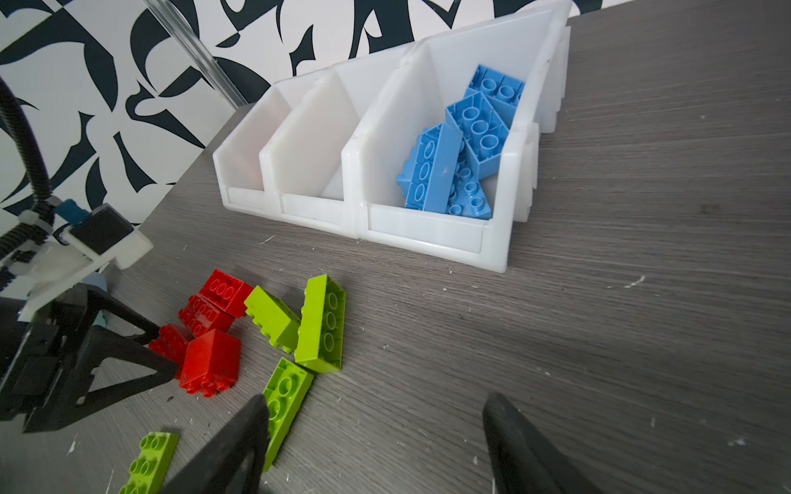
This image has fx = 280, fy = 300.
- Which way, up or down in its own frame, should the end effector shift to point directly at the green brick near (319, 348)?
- Down
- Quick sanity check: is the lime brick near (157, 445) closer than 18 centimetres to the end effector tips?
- No
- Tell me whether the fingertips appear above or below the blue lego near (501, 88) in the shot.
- Below
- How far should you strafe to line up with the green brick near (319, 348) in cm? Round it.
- Left: 4 centimetres
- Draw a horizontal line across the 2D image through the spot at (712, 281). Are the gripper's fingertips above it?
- No
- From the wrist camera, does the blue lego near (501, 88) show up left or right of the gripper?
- Right
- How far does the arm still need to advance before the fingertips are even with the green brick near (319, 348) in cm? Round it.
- ~9 centimetres
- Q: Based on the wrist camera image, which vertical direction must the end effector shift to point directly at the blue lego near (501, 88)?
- Up
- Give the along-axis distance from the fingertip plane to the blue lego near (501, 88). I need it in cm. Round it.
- ~21 centimetres
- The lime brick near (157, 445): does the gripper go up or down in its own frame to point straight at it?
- Down
